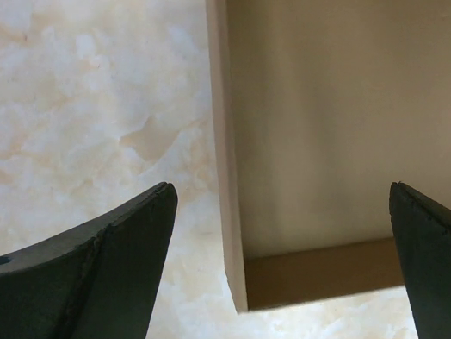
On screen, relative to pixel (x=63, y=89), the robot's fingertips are lower.
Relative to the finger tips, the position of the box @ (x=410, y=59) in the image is higher.
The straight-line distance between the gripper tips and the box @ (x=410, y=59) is 18 cm.
